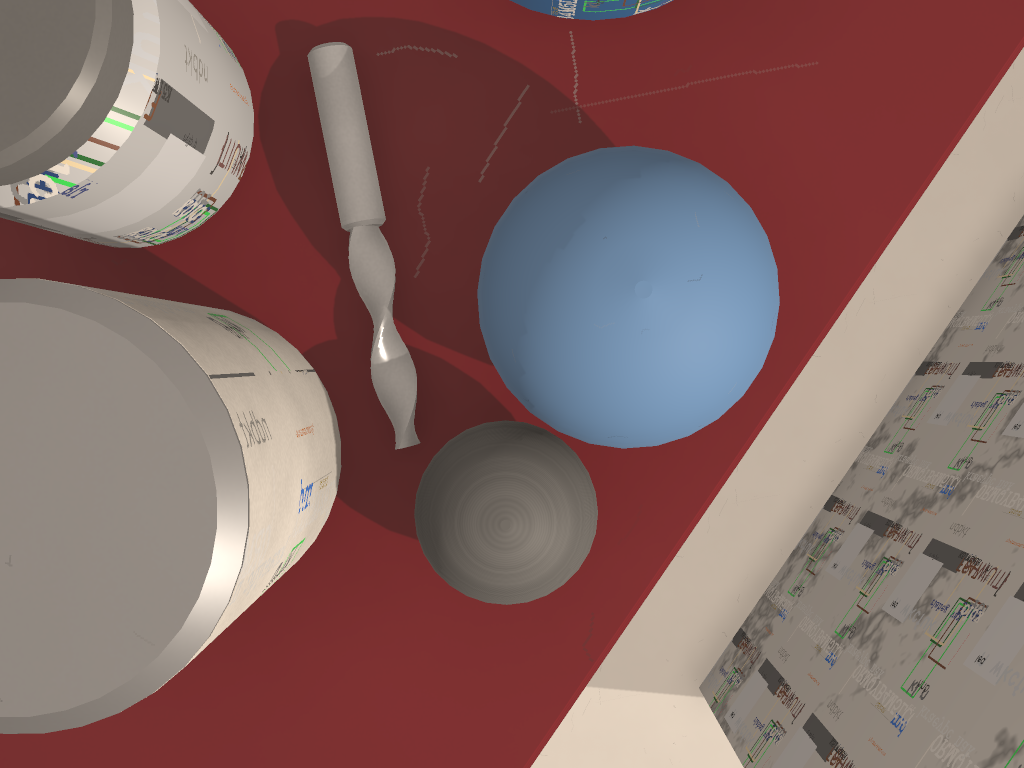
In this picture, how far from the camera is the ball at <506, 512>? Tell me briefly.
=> It's roughly 10 inches from the lens.
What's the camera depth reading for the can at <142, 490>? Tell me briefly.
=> Somewhere near 7 inches.
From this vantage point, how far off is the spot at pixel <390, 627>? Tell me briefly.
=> I'd estimate 12 inches.
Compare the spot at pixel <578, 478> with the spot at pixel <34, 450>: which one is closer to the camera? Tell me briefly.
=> I'd say the spot at pixel <34, 450>.
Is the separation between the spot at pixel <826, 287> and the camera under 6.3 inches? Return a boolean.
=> False
